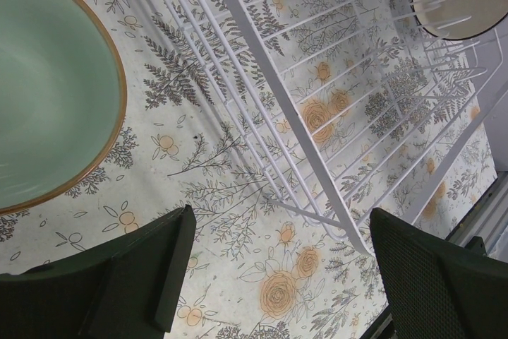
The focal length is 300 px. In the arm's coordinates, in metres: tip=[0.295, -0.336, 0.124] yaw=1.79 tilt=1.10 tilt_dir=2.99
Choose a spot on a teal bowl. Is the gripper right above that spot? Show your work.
Teal bowl: at (55, 86)
Spot straight below the gripper: (200, 208)
Gap right in the image ≈ -0.097 m
Gap up in the image ≈ 0.074 m
Image right, in the arm's axes = (cos(yaw), sin(yaw)) = (cos(1.79), sin(1.79)) = (-0.217, 0.976)
Image up, in the arm's axes = (-sin(yaw), cos(yaw)) = (-0.976, -0.217)
Move = gap right × image right + gap up × image up = -0.097 × (-0.217, 0.976) + 0.074 × (-0.976, -0.217) = (-0.051, -0.111) m
Target = tip + move = (0.295, -0.336) + (-0.051, -0.111) = (0.244, -0.447) m
Length of the move = √((-0.051)² + (-0.111)²) = 0.122 m
Lined up (within 0.02 m)? 0.122 ≥ 0.02, so no
